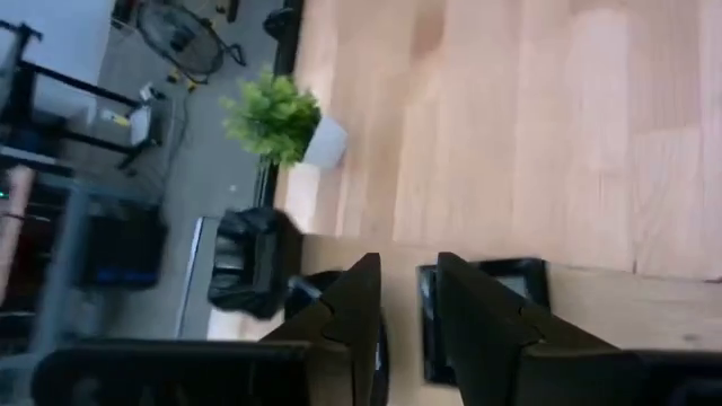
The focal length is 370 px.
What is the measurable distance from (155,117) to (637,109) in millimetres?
3726

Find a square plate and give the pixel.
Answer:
[496,276]

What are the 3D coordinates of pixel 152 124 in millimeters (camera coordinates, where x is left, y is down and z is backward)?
(1894, -741, -3250)

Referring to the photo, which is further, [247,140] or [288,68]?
[288,68]

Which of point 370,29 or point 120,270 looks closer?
point 370,29

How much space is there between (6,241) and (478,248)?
2.997 m

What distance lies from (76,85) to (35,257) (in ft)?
4.809

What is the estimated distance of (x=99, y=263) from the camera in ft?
8.399

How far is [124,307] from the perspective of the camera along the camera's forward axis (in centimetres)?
287.4

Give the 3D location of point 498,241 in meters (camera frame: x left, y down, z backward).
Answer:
(-0.130, 0.034, -0.355)

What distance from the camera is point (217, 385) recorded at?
3.5 cm

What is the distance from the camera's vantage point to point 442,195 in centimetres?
40.2

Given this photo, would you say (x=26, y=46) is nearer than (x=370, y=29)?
No

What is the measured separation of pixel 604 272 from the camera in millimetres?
177

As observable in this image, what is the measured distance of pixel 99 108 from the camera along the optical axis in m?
3.283

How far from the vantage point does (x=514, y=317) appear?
6.7cm

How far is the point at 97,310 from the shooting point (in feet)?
9.834

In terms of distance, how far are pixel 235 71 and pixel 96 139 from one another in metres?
1.589
